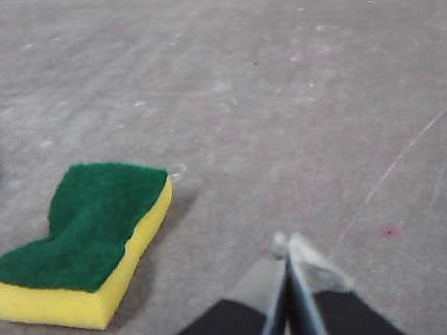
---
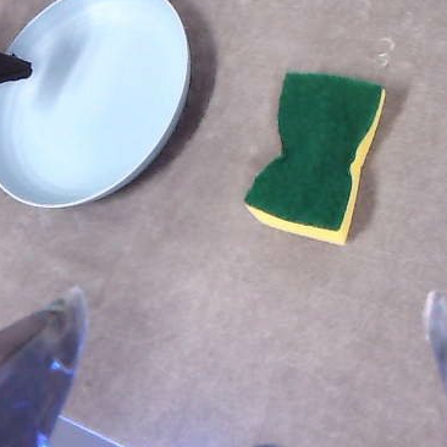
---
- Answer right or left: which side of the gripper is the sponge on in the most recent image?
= right
